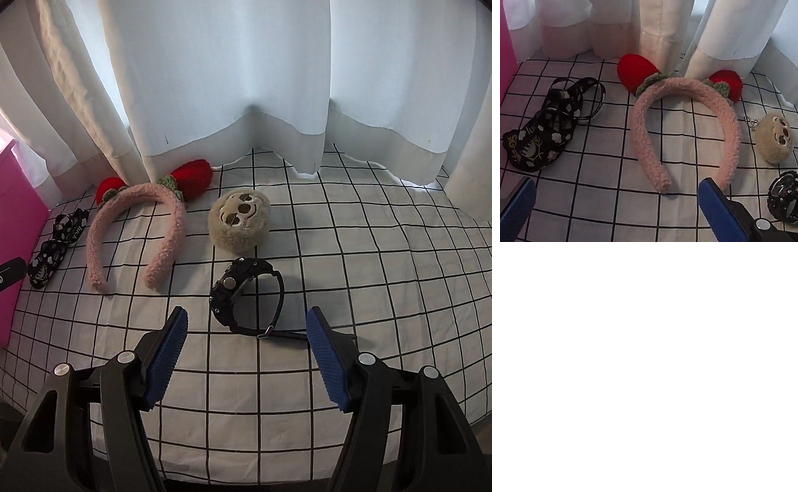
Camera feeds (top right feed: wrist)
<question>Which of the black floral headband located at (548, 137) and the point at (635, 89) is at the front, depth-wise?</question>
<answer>black floral headband located at (548, 137)</answer>
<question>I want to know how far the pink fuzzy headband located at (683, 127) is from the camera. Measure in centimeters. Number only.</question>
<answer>28.4</answer>
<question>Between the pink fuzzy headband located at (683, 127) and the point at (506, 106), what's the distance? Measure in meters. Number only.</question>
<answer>0.252</answer>
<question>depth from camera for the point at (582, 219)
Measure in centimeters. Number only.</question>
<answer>20.3</answer>
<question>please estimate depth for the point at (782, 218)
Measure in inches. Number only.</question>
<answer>8.5</answer>
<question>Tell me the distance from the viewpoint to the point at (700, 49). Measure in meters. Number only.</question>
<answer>0.270</answer>
